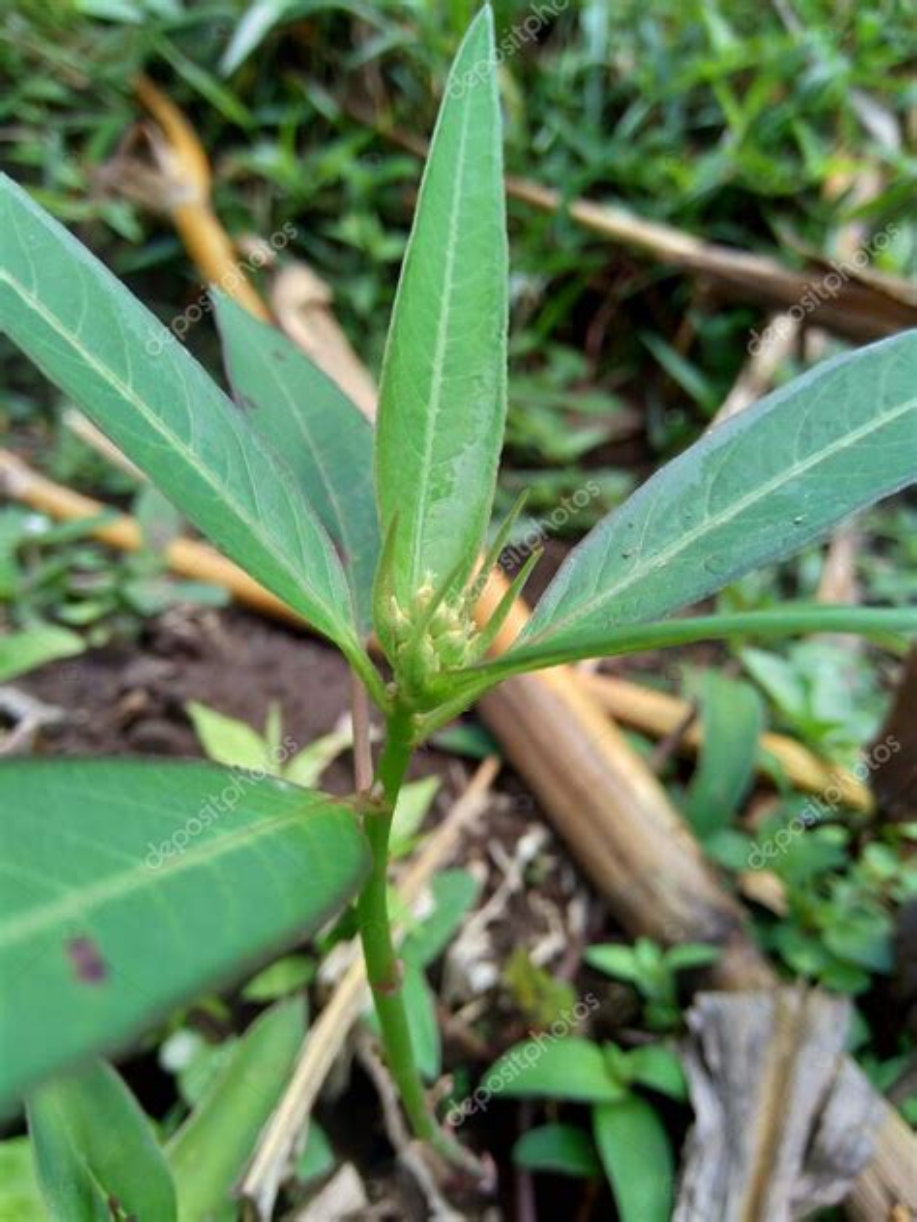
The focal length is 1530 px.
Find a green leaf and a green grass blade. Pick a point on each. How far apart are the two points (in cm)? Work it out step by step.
Green leaf: at (310, 436), depth ≈ 21.7 cm
Green grass blade: at (235, 1112), depth ≈ 22.0 cm
Difference across the image ≈ 9.8 cm
Depth difference = 22.0 - 21.7 = 0.3 cm
Total distance = sqrt(difference across the image^2 + depth difference^2) = sqrt(9.8^2 + 0.3^2) = 9.8 cm
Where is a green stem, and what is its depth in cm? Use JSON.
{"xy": [387, 954], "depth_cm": 19.0}
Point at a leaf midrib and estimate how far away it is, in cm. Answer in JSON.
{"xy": [438, 339], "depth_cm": 19.1}
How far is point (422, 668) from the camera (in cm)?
17.2
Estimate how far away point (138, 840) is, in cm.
14.5
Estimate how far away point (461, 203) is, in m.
0.193
